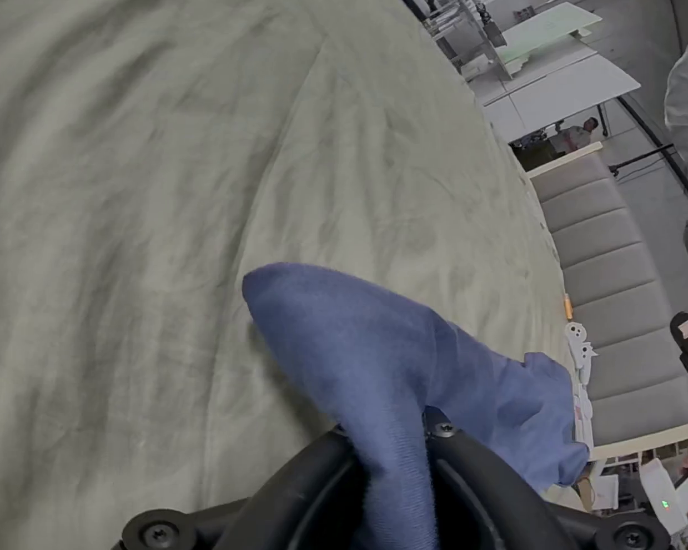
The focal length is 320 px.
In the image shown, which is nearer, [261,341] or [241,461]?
[241,461]

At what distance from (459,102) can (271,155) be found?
60.9 cm

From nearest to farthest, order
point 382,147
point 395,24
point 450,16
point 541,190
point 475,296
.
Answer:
point 382,147, point 475,296, point 395,24, point 541,190, point 450,16

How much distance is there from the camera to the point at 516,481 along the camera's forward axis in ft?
0.18

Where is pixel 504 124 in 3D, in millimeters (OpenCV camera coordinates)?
(1556, -1531, 2652)

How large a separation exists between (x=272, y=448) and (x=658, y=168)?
9309 millimetres

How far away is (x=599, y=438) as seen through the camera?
25.37 inches

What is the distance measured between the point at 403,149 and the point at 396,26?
0.38 metres

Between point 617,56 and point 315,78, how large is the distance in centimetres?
838.4

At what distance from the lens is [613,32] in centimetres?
348.5

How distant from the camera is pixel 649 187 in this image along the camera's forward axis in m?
5.00

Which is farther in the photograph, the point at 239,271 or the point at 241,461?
the point at 239,271

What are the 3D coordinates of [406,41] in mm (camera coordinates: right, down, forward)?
(95, -420, 460)

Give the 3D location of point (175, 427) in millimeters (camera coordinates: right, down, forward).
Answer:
(-54, 46, 83)

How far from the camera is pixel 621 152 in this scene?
5231mm

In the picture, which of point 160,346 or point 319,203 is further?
point 319,203

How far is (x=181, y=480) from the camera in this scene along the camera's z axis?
3.03 inches

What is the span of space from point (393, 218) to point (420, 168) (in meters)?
0.10

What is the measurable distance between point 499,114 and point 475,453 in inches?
141.55

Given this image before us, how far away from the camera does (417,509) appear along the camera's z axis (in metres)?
0.07

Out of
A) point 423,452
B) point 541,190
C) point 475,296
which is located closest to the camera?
point 423,452

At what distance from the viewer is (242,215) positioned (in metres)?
0.12

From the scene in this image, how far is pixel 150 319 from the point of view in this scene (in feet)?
0.29
